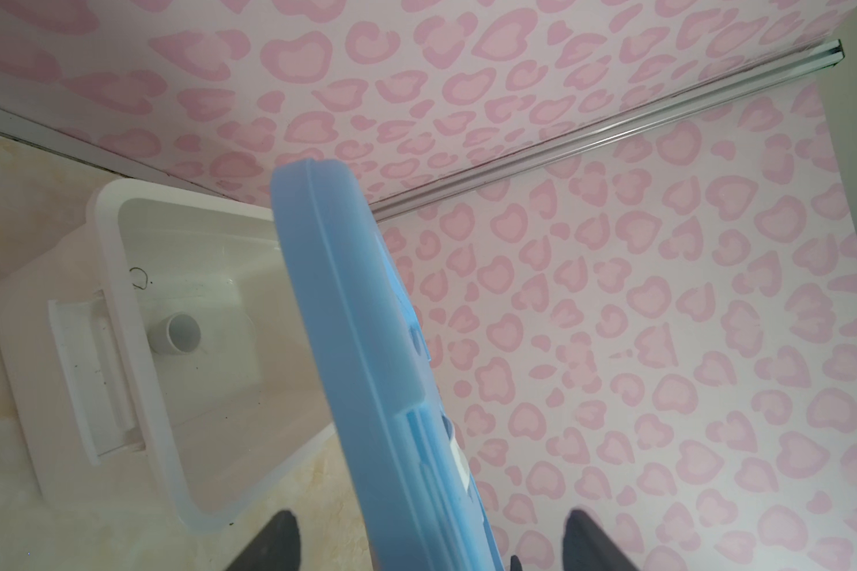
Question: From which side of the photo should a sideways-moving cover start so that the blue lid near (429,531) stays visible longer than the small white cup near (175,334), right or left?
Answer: Left.

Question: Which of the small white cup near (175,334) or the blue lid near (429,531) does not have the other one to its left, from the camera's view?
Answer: The small white cup.

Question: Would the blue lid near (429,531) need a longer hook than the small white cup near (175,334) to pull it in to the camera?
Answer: No.

